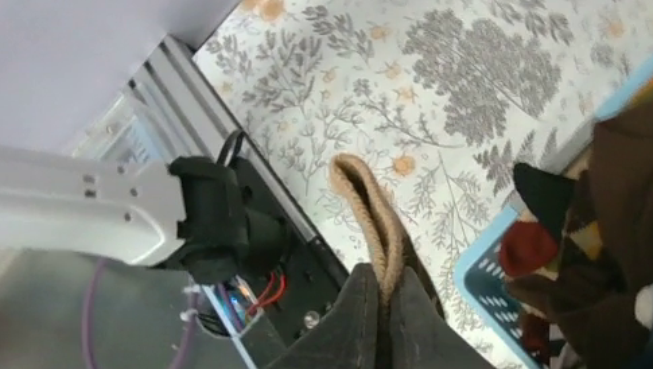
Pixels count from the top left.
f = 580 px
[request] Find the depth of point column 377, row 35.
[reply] 56.3 cm
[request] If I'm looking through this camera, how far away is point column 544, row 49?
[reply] 47.2 cm
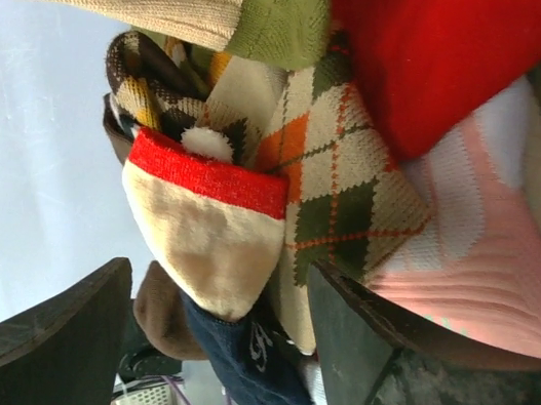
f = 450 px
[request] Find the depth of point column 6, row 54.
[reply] 63.4 cm
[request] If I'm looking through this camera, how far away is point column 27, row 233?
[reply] 69.8 cm
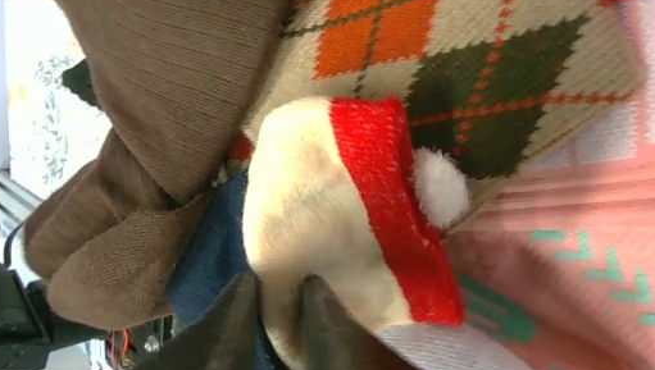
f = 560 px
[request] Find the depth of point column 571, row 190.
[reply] 13.8 cm
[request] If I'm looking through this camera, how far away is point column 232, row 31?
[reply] 15.3 cm
